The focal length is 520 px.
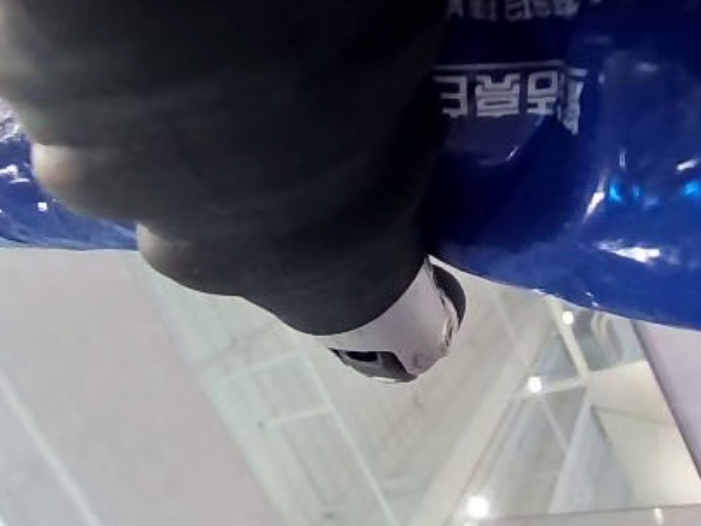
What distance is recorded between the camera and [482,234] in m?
0.08

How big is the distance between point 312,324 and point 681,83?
61 mm

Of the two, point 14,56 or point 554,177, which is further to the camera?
point 554,177

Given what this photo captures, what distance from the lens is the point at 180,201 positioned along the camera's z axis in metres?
0.07

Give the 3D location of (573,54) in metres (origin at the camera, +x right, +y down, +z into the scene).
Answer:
(0.028, -0.026, 0.064)

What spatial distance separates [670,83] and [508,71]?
0.02 meters

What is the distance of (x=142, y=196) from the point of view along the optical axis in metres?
0.06

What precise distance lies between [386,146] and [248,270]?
0.03 m

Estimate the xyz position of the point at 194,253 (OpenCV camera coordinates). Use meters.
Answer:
(-0.021, -0.001, 0.073)

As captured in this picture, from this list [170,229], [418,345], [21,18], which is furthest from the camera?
[418,345]

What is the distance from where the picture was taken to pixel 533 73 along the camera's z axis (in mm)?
67

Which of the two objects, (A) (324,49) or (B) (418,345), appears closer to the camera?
(A) (324,49)

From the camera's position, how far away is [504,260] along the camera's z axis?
0.08 metres

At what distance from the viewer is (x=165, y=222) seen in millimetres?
69

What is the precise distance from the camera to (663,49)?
0.06 metres

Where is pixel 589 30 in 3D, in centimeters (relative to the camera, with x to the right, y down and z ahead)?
(2.9, -2.9, 6.3)

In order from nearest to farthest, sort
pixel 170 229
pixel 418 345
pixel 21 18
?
pixel 21 18 < pixel 170 229 < pixel 418 345

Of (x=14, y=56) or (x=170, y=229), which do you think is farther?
(x=170, y=229)

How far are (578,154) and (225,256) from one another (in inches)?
1.95

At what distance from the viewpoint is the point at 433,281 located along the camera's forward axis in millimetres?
97

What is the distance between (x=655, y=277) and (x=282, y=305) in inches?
2.07

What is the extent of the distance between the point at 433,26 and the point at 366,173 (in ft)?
0.06

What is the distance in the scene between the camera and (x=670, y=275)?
6.4 centimetres
